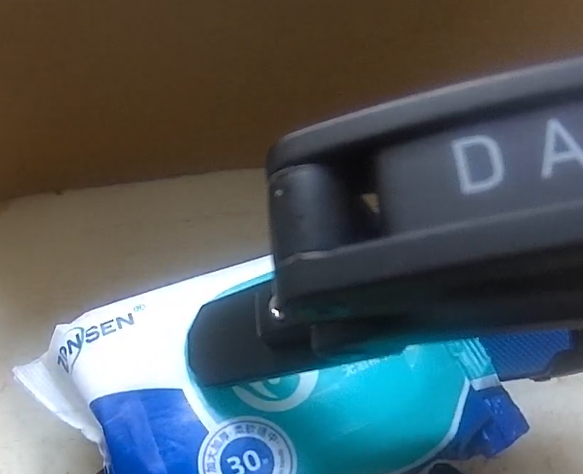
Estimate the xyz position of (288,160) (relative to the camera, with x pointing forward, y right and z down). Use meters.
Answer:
(0.075, 0.000, -0.011)

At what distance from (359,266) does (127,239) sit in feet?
0.526

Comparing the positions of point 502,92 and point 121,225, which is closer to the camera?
point 502,92

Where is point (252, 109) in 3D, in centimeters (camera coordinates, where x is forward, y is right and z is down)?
(19.2, -1.4, -4.7)

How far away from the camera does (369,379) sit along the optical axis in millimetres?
123

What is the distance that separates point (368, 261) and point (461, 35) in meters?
0.135

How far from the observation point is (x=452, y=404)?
12.5cm

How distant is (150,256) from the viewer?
20.4 centimetres

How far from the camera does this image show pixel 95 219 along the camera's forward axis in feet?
0.690

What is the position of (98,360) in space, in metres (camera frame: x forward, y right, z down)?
(0.123, -0.047, 0.029)

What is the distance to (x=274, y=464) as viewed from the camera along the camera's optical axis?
0.114 m

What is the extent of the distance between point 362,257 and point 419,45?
5.14 inches

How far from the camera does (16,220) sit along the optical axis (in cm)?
20.6

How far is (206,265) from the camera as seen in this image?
0.204m

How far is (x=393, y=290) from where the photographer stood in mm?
64

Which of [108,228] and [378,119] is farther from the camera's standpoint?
[108,228]

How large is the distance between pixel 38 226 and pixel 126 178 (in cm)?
4.2

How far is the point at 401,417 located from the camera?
0.397 feet

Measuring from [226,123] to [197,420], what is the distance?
0.117 meters

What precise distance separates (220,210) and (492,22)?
0.415ft
